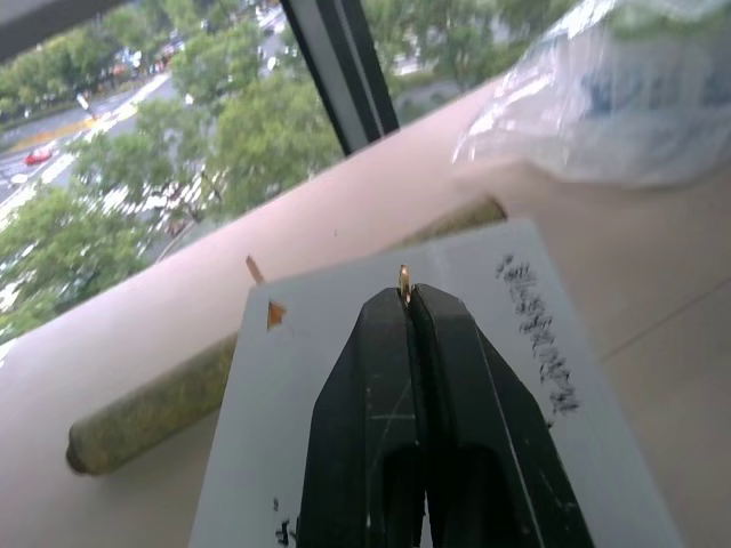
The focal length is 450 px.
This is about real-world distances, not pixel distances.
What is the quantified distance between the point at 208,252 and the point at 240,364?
0.350 m

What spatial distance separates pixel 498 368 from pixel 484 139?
0.402 meters

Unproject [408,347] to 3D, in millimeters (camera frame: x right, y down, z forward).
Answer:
(8, 11, 72)

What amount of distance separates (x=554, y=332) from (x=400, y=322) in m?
0.073

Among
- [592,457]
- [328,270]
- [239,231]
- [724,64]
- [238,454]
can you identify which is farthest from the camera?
[239,231]

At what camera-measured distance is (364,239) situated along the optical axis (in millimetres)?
404

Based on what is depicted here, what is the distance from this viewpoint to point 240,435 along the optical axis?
0.449ft

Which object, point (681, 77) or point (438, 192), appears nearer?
point (681, 77)

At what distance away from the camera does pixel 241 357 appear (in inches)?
6.29

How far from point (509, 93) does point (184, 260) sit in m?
0.372

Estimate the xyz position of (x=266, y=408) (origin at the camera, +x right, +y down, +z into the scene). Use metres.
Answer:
(-0.029, 0.041, 0.142)

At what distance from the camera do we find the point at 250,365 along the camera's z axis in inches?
6.14

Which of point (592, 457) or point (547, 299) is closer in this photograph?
point (592, 457)

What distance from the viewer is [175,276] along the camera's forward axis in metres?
0.472

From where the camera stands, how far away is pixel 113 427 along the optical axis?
295mm

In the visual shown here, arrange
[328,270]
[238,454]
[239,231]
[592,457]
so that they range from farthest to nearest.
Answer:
[239,231]
[328,270]
[238,454]
[592,457]

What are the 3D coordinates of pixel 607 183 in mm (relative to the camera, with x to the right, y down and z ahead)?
(209, -80, 380)

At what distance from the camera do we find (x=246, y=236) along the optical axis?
477mm

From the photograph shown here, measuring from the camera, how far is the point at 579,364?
124 mm

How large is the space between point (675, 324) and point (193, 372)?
0.309 metres

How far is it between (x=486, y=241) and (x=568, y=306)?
1.58 inches

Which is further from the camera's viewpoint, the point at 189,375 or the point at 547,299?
the point at 189,375

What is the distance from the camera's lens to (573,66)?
36.2 cm
